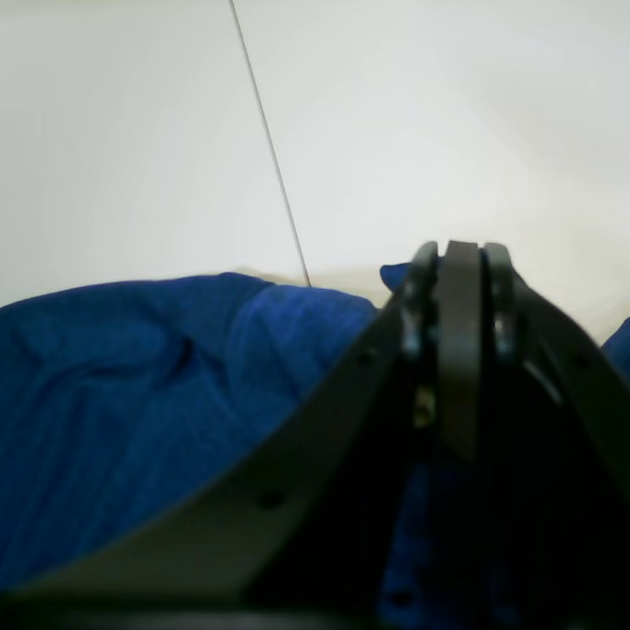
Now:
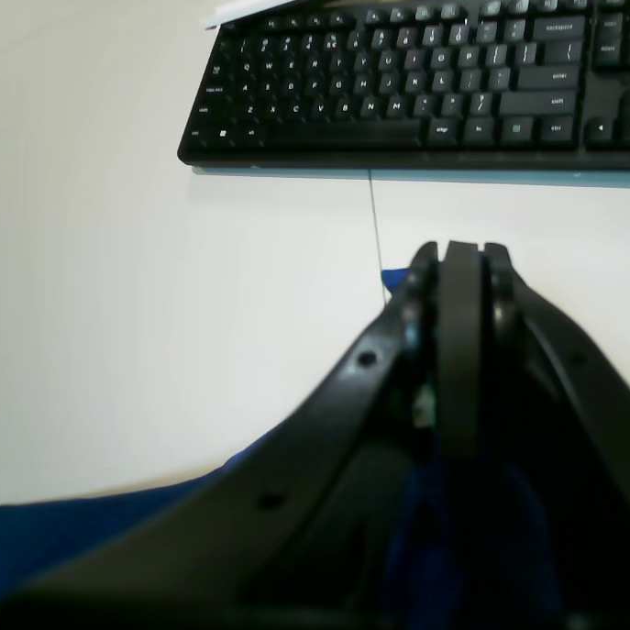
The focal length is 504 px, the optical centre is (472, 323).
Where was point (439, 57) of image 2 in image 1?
out of view
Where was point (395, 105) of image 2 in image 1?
out of view
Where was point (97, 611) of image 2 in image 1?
on the gripper
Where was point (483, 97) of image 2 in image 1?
out of view
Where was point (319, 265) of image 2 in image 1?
[164, 79]
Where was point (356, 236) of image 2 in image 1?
[203, 29]
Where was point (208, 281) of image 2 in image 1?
[33, 125]
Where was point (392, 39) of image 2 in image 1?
out of view
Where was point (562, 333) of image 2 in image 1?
on the gripper
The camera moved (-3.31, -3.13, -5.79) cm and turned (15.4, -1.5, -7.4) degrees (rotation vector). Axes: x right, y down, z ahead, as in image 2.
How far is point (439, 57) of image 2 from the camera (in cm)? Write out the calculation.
Same point in image 1: out of view, so can't triangulate
Estimated depth ≈ 33.5 cm
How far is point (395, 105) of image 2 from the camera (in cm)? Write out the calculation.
Same point in image 1: out of view, so can't triangulate
Estimated depth ≈ 33.2 cm
